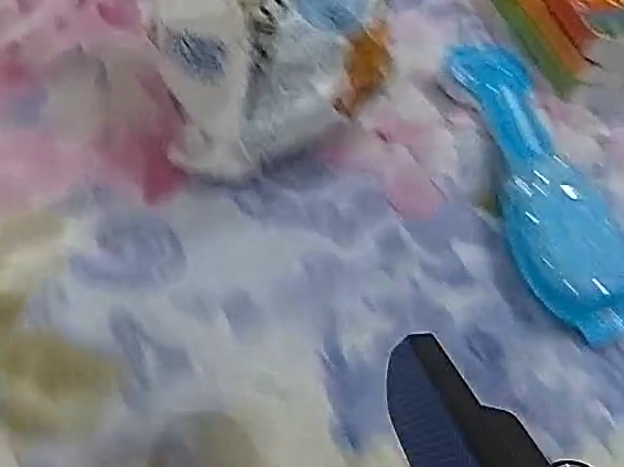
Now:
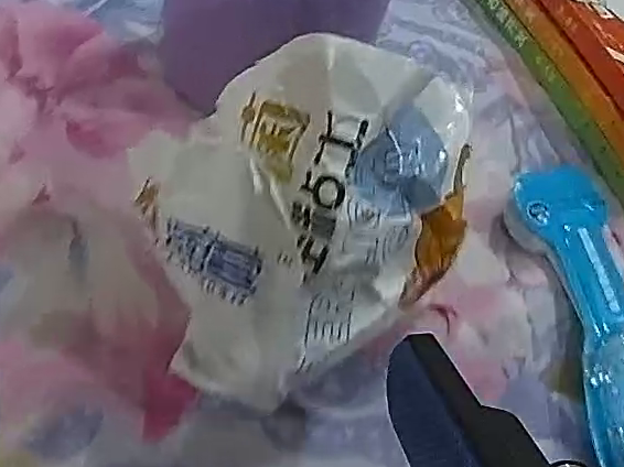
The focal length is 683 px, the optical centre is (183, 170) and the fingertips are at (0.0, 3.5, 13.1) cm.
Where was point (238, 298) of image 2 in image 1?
[211, 79]
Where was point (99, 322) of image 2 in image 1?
[115, 129]
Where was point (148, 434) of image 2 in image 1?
[146, 201]
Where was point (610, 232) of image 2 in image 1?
[536, 99]
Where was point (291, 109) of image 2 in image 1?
out of view
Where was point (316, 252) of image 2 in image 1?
[266, 49]
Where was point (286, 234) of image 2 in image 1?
[243, 34]
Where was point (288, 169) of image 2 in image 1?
out of view
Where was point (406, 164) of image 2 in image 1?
out of view
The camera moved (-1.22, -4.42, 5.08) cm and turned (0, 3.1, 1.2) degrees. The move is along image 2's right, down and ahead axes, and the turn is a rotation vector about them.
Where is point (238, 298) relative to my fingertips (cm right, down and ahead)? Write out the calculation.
Match in image 1: (211, 79)
Lens distortion: small
With the camera's turn undone = (211, 79) rotated by (0, -3.1, -1.2) degrees = (172, 79)
Disparity in y = 79 - 298 = -219 px
Pixels from centre = 79 - 170 = -91 px
Depth = (focal length * move down - pixels from centre * move ahead) / disparity = (683 * (-4.42) - (-91) * 5.08) / (-219) = (-3018.86 - (-462.28)) / (-219) = -2556.58 / (-219) = 11.7 cm
Right of the camera = (x - centre x) * depth / focal length = (238 - 183) * 11.7 / 683 = 0.9 cm
Down from the camera = (y - centre y) * depth / focal length = (298 - 170) * 11.7 / 683 = 2.2 cm
Offset = (right, down, depth) - fingertips = (0.9, 2.2, 11.7) - (0.0, 3.5, 13.1) = (0.9, -1.3, -1.4) cm
Between the fingers? maybe
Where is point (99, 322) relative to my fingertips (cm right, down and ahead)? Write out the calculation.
Match in image 1: (115, 129)
Lens distortion: small
With the camera's turn undone = (115, 129) rotated by (0, -3.1, -1.2) degrees = (77, 131)
Disparity in y = 131 - 322 = -191 px
Pixels from centre = 131 - 170 = -39 px
Depth = (focal length * move down - pixels from centre * move ahead) / disparity = (683 * (-4.42) - (-39) * 5.08) / (-191) = (-3018.86 - (-198.12)) / (-191) = -2820.74 / (-191) = 14.8 cm
Right of the camera = (x - centre x) * depth / focal length = (99 - 183) * 14.8 / 683 = -1.8 cm
Down from the camera = (y - centre y) * depth / focal length = (322 - 170) * 14.8 / 683 = 3.3 cm
Offset = (right, down, depth) - fingertips = (-1.8, 3.3, 14.8) - (0.0, 3.5, 13.1) = (-1.8, -0.2, 1.7) cm
Between the fingers? no
